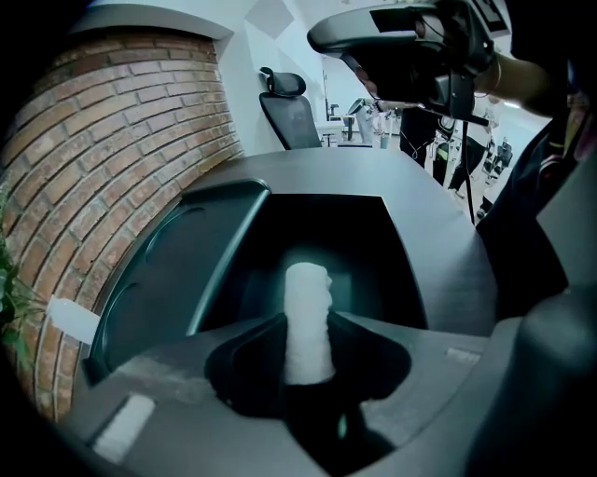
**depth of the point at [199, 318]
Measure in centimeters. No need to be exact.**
about 6 cm

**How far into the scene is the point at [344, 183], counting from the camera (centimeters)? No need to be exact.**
about 27 cm

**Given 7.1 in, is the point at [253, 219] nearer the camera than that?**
yep

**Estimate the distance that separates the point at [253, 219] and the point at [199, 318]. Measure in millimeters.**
about 81 mm

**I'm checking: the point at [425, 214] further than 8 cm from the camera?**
yep

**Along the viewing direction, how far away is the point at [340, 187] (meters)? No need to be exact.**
about 0.25 m

